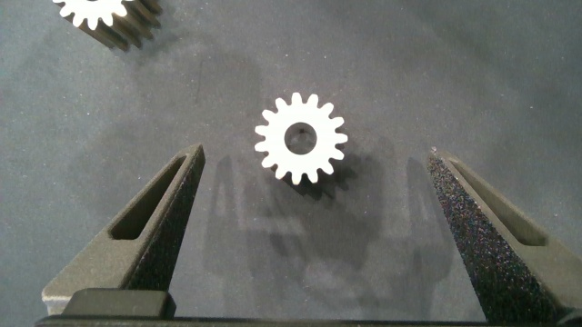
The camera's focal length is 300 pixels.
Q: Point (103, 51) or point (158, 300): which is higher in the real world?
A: point (158, 300)
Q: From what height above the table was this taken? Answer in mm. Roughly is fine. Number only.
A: 157
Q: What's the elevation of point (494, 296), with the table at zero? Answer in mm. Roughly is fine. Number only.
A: 71
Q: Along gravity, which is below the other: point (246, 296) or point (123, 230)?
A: point (246, 296)
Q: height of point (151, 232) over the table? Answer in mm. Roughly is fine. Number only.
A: 78
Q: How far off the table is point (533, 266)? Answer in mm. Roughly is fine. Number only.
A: 84
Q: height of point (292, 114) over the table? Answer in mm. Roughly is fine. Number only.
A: 24
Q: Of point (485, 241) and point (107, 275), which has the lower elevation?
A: point (485, 241)
